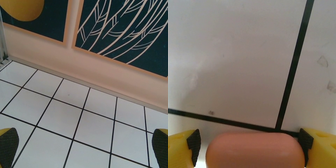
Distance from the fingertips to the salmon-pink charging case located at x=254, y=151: 0.017 m.
